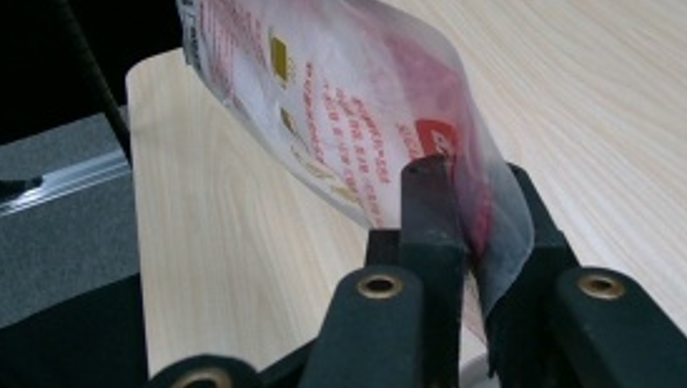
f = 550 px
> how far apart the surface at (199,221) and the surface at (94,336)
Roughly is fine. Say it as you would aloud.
thirteen centimetres
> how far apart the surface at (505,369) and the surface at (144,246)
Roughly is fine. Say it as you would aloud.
thirty-four centimetres
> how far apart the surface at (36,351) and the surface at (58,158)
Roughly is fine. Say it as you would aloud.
one hundred fourteen centimetres
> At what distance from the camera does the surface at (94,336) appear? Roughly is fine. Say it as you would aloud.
forty-three centimetres
